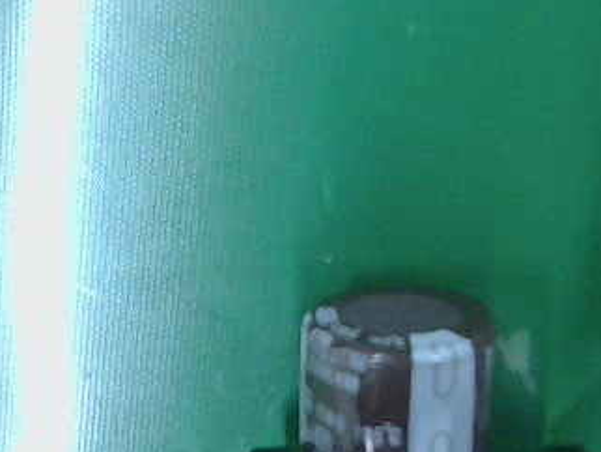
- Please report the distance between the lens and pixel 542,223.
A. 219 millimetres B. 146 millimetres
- B
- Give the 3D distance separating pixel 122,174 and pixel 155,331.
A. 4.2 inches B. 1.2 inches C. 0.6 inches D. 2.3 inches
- B
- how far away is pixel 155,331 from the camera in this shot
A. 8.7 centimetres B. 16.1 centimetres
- B
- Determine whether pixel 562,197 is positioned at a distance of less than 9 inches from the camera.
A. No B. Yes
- B
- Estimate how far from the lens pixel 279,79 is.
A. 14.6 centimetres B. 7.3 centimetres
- A
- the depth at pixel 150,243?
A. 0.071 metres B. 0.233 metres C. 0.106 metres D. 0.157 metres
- D
